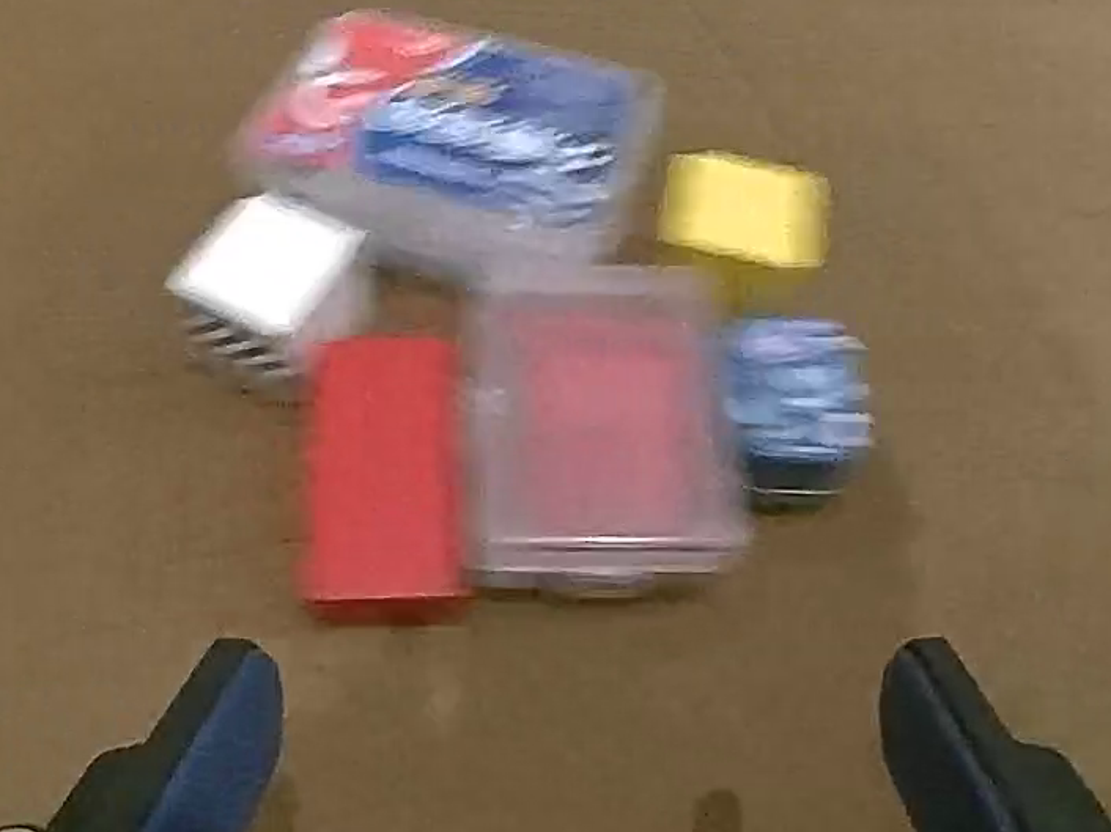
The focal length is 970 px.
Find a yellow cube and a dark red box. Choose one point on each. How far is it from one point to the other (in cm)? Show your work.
Yellow cube: at (745, 219), depth ≈ 19.7 cm
Dark red box: at (376, 431), depth ≈ 17.9 cm
Difference in the image plane ≈ 8.4 cm
Depth difference = 19.7 - 17.9 = 1.8 cm
Distance = √(difference in the image plane² + depth difference²) = √(8.4² + 1.8²) = 8.6 cm
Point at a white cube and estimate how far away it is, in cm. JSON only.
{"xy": [273, 283], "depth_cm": 18.1}
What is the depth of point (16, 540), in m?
0.179
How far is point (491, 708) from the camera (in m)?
0.175
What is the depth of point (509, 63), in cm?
20.8
